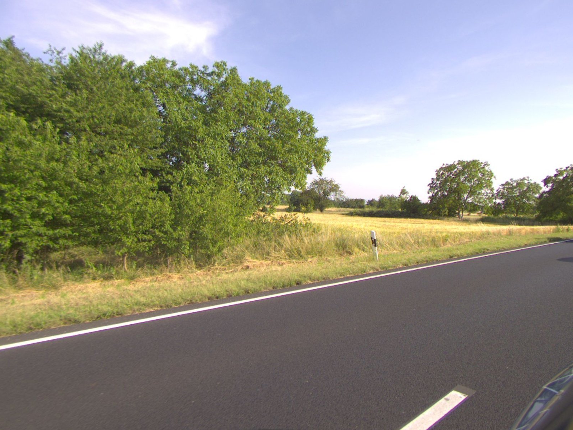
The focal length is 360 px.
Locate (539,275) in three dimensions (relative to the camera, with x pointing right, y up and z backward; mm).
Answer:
(6029, -1387, -8820)

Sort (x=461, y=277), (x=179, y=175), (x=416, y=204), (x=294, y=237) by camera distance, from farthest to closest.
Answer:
(x=416, y=204) > (x=179, y=175) > (x=294, y=237) > (x=461, y=277)

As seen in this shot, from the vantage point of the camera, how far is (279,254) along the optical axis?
12.9 meters

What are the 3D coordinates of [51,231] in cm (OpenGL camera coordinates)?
(-627, -42, -916)

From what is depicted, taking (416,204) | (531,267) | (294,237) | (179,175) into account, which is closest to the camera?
(531,267)

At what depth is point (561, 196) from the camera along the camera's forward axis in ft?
172

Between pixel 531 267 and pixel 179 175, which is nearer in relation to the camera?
pixel 531 267

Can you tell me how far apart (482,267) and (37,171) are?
1255 cm

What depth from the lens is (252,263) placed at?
12.0 metres

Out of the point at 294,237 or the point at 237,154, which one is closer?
the point at 294,237

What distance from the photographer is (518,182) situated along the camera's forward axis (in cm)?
6745

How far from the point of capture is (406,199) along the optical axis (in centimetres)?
7149

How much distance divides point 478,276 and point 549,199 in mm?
55497

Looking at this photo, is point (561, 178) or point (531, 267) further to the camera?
point (561, 178)

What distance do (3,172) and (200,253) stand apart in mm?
6034

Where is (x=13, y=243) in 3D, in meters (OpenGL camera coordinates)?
(-6.98, -0.71, -8.74)

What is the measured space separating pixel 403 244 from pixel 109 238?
44.6 feet

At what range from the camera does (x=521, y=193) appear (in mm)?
65025

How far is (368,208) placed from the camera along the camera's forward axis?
7504cm

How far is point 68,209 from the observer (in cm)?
940

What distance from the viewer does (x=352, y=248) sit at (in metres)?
15.2

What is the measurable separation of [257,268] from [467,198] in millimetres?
60729

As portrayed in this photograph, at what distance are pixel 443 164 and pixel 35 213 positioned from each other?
2665 inches
